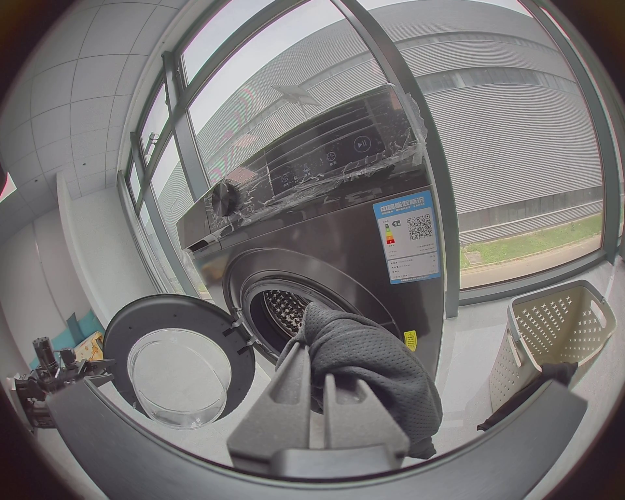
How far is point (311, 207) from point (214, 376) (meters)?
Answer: about 0.451 m
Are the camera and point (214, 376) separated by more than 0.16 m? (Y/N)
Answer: Y
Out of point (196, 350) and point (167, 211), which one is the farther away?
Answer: point (167, 211)
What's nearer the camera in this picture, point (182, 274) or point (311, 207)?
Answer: point (311, 207)
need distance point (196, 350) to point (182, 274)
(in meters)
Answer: about 2.444 m
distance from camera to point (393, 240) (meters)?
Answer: about 0.192 m
